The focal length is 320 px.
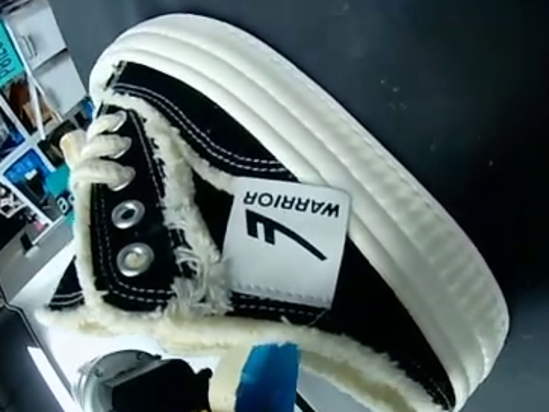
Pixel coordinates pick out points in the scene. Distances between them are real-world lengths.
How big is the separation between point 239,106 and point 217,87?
0.01m

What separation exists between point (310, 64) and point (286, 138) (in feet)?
0.11

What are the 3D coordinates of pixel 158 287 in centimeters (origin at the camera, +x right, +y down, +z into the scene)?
(-3.4, 2.3, 8.6)

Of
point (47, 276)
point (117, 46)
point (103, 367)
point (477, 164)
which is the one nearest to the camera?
point (477, 164)

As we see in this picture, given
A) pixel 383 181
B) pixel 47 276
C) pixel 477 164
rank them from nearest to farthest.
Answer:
pixel 477 164 → pixel 383 181 → pixel 47 276

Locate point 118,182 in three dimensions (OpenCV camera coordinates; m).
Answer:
(-0.056, -0.011, 0.108)

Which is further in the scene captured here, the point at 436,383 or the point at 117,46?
the point at 117,46

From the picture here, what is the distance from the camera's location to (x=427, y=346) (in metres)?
0.09

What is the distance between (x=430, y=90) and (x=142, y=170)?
0.10m

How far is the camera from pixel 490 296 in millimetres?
88

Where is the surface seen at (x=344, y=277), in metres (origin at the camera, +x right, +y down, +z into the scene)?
(0.021, 0.021, 0.093)

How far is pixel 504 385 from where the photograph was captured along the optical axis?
0.338ft

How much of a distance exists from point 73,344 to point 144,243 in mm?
3162

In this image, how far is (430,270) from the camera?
0.09m

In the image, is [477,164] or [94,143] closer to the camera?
[477,164]

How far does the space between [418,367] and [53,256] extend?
320.3 centimetres

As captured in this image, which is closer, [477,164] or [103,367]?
[477,164]

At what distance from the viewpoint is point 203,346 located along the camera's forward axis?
84 mm

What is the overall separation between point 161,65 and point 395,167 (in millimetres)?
98

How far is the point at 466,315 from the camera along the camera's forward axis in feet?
0.28

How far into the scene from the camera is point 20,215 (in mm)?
2309

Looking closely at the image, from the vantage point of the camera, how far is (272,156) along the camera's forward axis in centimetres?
10.4

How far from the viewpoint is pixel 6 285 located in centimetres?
223.6
